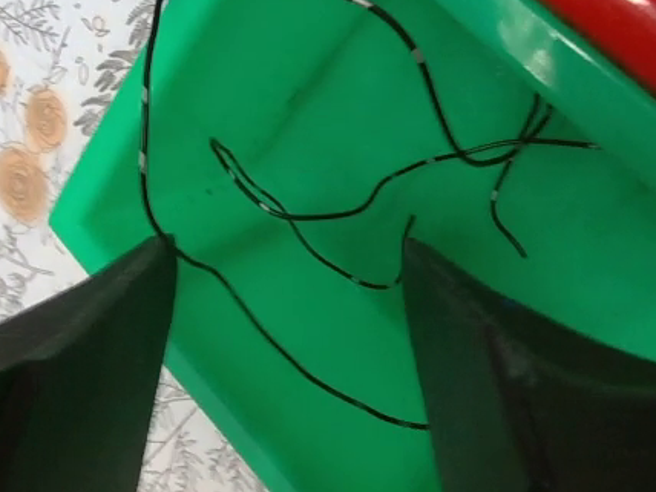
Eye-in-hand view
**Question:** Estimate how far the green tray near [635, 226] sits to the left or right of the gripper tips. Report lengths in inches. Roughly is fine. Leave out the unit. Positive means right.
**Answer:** 4

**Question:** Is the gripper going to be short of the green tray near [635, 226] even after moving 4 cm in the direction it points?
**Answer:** no

